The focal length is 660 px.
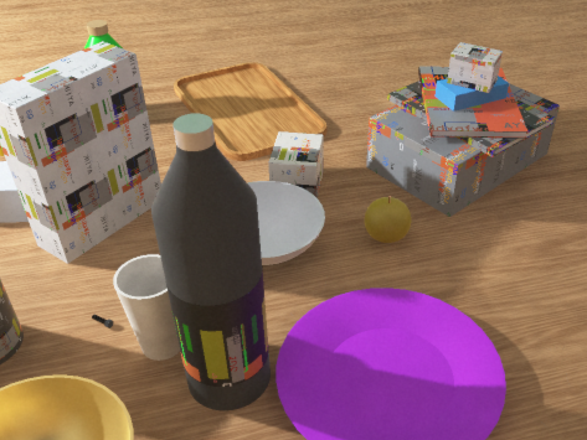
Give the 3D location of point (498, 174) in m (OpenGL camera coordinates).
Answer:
(0.300, 0.068, -0.942)

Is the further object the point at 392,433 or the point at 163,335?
the point at 163,335

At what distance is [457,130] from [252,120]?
0.38m

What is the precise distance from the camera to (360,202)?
938mm

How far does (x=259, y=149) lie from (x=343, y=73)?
12.49 inches

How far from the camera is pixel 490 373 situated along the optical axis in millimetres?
676

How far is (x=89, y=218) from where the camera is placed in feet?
2.81

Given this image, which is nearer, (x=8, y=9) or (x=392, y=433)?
(x=392, y=433)

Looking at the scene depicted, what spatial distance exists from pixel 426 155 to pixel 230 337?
0.42m

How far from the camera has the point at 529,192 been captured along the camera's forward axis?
947mm

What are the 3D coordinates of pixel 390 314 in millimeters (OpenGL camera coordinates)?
(113, -110, -755)

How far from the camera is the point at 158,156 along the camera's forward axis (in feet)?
3.42

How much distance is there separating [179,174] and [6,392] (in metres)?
0.28

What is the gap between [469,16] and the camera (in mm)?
1464

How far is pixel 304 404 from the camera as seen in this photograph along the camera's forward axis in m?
0.66

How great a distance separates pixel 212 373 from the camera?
0.64 metres
